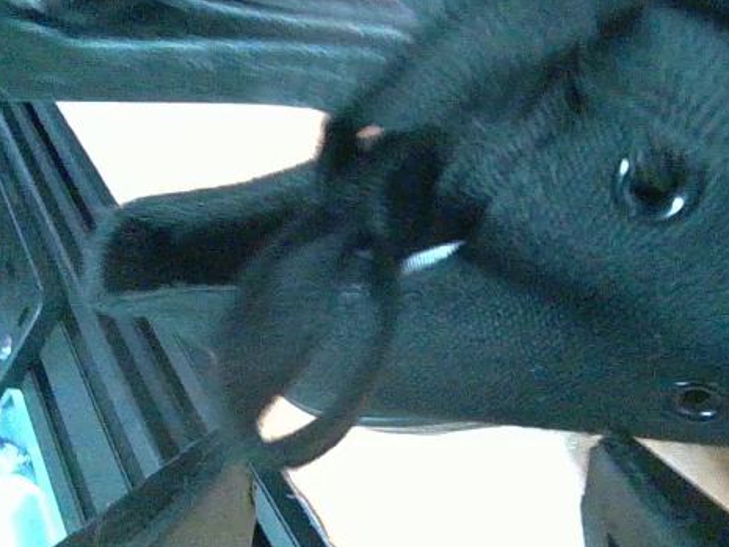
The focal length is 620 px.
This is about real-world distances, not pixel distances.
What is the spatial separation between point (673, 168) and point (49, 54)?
78 mm

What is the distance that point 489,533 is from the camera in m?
0.139

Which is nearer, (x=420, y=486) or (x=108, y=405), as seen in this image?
(x=420, y=486)

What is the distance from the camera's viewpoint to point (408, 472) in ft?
0.511

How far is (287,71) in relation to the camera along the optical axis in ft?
0.253

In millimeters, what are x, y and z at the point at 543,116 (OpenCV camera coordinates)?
(18, -16, 60)

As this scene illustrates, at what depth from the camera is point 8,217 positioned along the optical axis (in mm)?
318

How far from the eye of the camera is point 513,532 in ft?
0.445

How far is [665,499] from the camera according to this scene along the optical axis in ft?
0.218

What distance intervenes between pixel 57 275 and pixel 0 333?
0.039 m

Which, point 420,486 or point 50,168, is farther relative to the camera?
point 50,168

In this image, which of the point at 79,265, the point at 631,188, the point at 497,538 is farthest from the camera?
the point at 79,265

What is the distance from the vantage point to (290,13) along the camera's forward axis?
3.31 inches

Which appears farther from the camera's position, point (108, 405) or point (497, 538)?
point (108, 405)

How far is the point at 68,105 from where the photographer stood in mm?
326

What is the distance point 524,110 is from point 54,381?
10.63 inches

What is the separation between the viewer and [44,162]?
326 millimetres

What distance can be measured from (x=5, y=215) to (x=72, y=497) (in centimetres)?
15.3

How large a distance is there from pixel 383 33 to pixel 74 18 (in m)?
0.041

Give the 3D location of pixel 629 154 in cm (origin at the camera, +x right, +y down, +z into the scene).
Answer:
(2.6, -1.2, 5.8)

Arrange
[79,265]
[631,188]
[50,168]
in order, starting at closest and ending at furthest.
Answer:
1. [631,188]
2. [79,265]
3. [50,168]

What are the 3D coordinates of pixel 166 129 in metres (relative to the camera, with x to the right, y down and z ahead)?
(-0.082, -0.060, 0.259)

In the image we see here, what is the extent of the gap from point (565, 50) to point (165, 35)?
0.173ft
